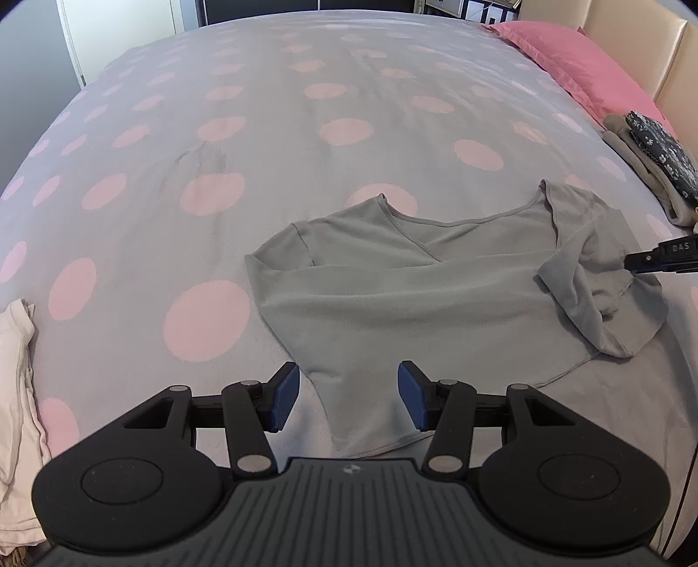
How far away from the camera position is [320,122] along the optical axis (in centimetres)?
40.1

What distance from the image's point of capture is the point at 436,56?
647 millimetres

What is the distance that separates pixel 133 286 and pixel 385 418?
0.243 m

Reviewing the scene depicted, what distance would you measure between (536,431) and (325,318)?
17.4 cm

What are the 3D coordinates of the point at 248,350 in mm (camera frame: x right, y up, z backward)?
(-75, -42, -228)

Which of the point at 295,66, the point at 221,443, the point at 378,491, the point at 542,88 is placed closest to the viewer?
the point at 378,491

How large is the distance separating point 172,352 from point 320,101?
1.365 feet

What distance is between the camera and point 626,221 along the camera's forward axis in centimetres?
35.7

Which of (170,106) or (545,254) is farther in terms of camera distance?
(170,106)

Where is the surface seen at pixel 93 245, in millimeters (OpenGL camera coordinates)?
(-285, 52, -274)

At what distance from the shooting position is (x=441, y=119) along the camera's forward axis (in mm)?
435

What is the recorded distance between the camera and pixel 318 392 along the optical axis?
0.682ft

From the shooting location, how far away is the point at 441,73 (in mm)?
570

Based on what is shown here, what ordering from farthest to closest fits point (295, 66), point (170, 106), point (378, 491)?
1. point (295, 66)
2. point (170, 106)
3. point (378, 491)

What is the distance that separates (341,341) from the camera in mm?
222

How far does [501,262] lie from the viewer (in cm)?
28.3

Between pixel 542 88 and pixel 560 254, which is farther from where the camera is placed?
pixel 542 88

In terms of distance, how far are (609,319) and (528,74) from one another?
834 millimetres

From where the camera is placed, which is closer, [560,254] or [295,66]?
[560,254]

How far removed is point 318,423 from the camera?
0.204 metres

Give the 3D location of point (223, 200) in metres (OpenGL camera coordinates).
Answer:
(-0.132, 0.096, -0.310)

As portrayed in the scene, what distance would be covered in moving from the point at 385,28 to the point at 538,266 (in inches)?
38.21

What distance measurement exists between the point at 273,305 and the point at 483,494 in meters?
0.196
